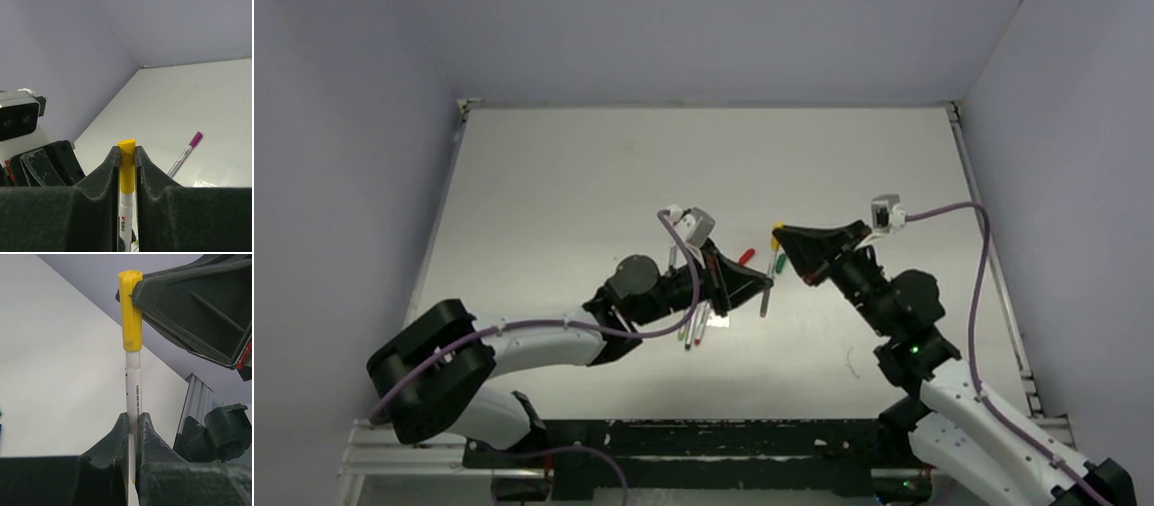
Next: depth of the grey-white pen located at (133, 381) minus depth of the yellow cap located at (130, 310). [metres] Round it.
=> 0.02
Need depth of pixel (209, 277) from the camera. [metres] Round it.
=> 0.12
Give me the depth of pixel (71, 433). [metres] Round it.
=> 0.34
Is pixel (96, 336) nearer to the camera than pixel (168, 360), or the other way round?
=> pixel (96, 336)
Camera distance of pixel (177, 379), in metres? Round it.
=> 0.62
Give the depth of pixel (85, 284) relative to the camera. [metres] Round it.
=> 0.65
